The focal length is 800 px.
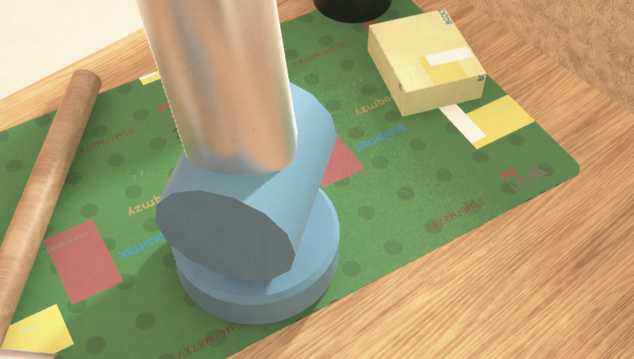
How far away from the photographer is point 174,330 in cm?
54.5

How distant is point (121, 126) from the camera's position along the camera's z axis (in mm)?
660

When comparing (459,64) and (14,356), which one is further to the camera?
(459,64)

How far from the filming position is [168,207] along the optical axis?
1.552ft

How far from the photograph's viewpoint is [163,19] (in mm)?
374

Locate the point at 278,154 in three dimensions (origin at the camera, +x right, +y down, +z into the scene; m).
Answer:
(-0.022, -0.014, 0.459)

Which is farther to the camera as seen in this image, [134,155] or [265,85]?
[134,155]

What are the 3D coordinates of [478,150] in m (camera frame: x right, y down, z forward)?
(0.130, -0.023, 0.645)

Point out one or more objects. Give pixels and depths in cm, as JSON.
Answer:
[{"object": "box", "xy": [425, 61], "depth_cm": 66.5}]

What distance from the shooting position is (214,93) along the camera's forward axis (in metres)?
0.41

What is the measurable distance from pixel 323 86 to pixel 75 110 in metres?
0.21

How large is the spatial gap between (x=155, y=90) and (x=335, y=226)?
0.745ft

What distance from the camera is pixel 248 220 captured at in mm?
460

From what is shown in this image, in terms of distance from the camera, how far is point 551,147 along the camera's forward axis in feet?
2.12

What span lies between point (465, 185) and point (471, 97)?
0.09 meters

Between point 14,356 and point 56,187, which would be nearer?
point 14,356

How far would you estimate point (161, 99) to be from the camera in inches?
26.75

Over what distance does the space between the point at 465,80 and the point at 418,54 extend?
46mm
